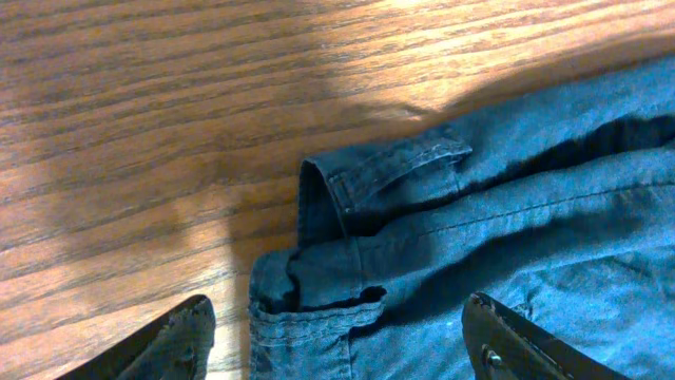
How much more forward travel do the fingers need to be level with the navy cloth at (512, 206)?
0.031 m.

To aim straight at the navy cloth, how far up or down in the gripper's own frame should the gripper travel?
Up by 0.017 m.

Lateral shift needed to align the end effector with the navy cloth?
Right by 0.059 m.

